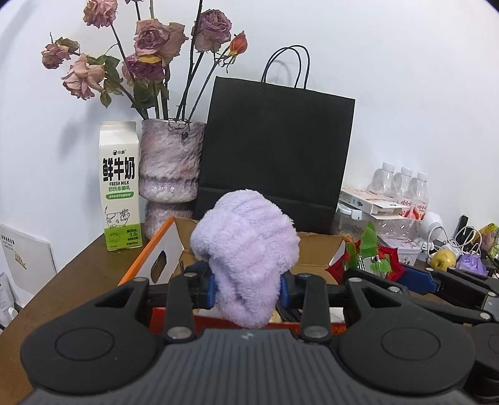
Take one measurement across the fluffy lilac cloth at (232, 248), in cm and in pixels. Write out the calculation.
Actual span ≈ 5.3 cm
Endpoints: (198, 223), (279, 282)
Span in pixels = √((279 - 198)² + (282 - 223)²) = 100 px
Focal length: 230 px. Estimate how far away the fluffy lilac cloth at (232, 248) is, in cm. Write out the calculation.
Distance = focal length · actual span / span in pixels = 230 · 5.3 / 100 = 12.2 cm
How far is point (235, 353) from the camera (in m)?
0.051
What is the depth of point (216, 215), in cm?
12.6
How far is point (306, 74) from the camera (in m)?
0.421
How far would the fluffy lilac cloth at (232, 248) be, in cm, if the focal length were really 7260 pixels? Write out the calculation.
Distance = focal length · actual span / span in pixels = 7260 · 5.3 / 100 = 384.8 cm
